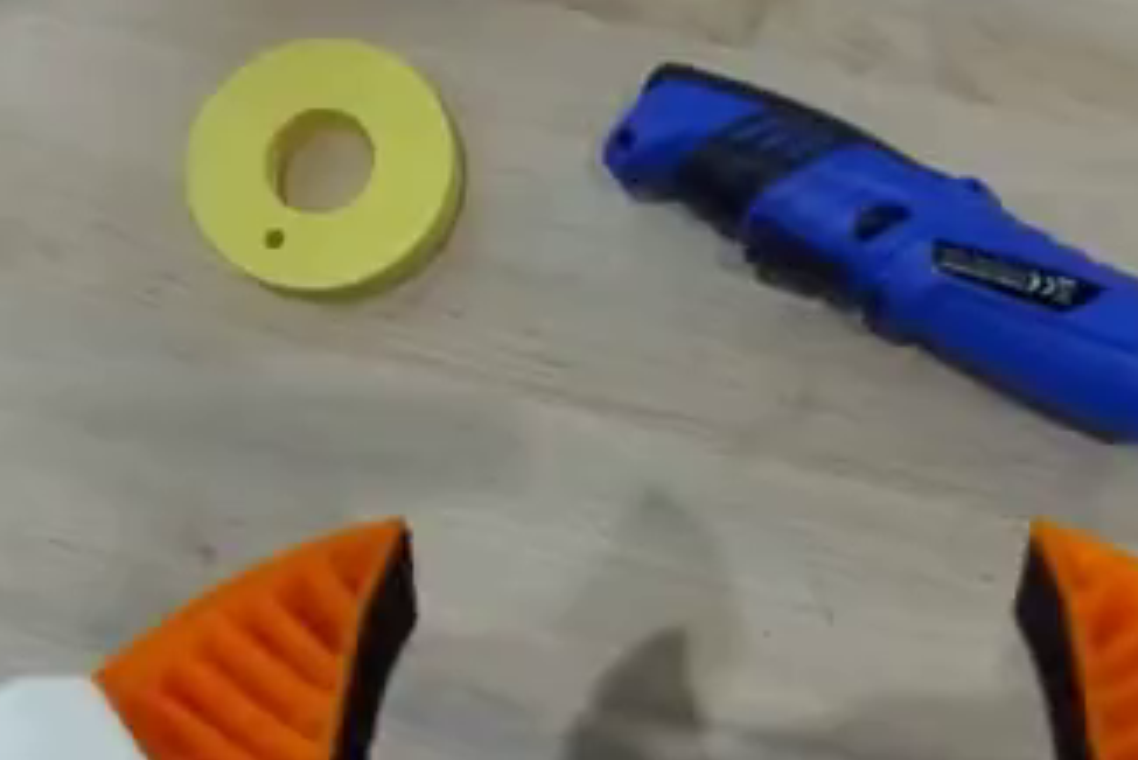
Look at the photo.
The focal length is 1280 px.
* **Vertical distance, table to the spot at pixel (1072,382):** 3.8 centimetres
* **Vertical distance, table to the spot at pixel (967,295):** 4.2 centimetres
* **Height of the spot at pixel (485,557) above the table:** 0.0 centimetres
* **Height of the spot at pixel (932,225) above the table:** 4.1 centimetres
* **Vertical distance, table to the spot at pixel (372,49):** 1.5 centimetres
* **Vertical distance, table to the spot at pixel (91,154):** 0.0 centimetres
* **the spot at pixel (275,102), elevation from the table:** 1.5 centimetres
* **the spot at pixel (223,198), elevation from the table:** 1.5 centimetres
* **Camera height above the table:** 41.3 centimetres
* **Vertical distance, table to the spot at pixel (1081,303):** 4.5 centimetres
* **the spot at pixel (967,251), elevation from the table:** 4.3 centimetres
